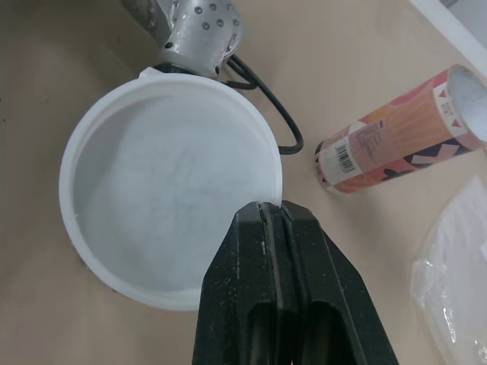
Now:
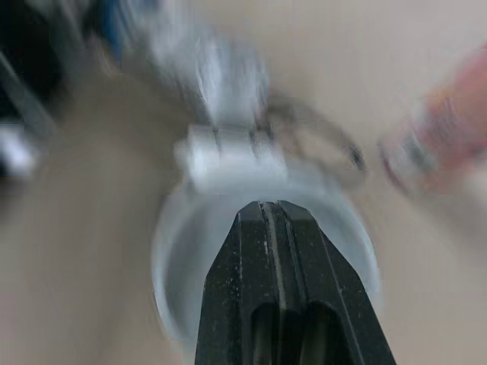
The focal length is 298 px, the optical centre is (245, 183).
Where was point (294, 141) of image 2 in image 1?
hidden
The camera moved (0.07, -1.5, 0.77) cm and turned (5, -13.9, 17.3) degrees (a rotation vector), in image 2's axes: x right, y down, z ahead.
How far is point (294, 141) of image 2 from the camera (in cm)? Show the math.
Same point in image 1: hidden, so can't triangulate
Depth by eye ≈ 28.6 cm
